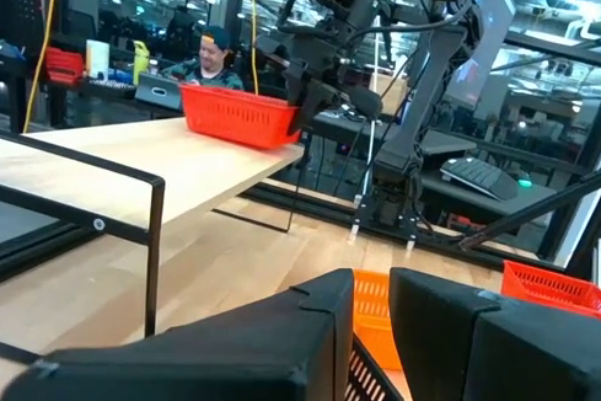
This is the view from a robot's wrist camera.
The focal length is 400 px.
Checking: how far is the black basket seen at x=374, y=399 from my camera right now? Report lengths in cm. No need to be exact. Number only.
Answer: 28
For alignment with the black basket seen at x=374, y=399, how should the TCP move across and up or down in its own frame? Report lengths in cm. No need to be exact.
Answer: right by 2, then down by 16
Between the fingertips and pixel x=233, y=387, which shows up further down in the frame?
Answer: pixel x=233, y=387
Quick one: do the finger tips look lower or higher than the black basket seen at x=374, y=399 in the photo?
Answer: higher
